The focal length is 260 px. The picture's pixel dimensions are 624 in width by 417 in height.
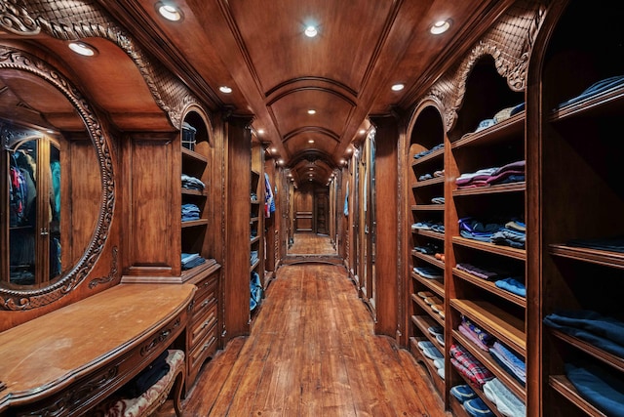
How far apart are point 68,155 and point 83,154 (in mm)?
104

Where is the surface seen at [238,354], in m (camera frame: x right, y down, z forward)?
(-0.72, 1.43, 2.55)

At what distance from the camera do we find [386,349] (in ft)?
8.74

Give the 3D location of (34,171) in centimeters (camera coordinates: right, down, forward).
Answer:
(-140, -19, 132)

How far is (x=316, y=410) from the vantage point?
6.00 ft

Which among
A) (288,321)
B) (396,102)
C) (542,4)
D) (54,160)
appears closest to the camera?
(542,4)

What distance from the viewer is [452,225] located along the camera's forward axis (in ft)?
6.00

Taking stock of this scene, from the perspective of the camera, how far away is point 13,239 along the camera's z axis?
4.01 ft

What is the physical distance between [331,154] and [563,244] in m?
5.26

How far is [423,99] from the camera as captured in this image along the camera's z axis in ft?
7.36

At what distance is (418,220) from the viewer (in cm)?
261

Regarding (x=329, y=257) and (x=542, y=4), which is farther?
(x=329, y=257)

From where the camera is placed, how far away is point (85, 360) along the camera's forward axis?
0.97m

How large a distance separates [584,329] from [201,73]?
2.64m

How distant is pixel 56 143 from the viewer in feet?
4.69

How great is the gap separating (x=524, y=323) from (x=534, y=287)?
54 centimetres

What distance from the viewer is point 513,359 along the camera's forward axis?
131 centimetres

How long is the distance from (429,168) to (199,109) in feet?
7.47

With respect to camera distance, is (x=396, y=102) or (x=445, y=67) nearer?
(x=445, y=67)

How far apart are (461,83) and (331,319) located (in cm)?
289

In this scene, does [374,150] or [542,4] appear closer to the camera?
[542,4]

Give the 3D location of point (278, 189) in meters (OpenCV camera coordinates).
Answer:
(-0.74, -0.41, 5.76)

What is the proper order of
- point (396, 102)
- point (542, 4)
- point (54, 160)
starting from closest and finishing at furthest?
1. point (542, 4)
2. point (54, 160)
3. point (396, 102)
